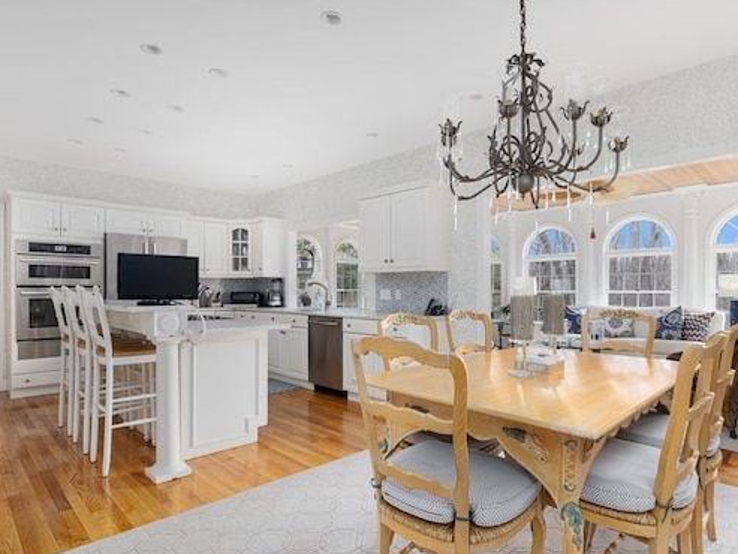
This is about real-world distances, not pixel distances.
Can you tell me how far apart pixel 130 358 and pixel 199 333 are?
1.71ft

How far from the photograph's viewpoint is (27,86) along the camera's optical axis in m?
3.59

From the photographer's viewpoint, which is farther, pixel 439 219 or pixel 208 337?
pixel 439 219

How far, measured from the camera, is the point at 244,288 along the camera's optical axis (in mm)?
7123

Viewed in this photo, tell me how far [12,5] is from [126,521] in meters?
2.81

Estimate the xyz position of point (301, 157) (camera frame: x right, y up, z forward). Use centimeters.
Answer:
(-76, 137, 528)

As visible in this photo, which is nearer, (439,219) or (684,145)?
(684,145)

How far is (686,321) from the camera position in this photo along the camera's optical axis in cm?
556

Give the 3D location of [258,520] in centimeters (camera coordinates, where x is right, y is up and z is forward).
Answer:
(-57, -126, 233)

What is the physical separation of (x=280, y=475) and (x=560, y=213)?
22.5ft

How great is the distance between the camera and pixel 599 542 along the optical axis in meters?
2.02

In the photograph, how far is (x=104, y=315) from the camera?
286cm

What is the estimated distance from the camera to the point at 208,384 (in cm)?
328

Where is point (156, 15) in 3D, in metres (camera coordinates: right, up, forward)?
(-1.18, 1.46, 2.64)

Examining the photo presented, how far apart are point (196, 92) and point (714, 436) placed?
3937 mm

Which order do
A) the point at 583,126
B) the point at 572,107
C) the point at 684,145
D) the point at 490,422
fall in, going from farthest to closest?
the point at 583,126
the point at 684,145
the point at 572,107
the point at 490,422

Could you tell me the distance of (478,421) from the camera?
4.97 ft

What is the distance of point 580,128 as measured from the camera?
3.66 meters

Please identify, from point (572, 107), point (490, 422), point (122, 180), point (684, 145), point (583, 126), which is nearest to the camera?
point (490, 422)

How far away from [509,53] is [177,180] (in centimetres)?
493

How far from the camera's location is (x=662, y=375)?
1.95 m

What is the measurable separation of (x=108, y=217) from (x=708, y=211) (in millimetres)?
8192

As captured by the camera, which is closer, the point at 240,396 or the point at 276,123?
the point at 240,396
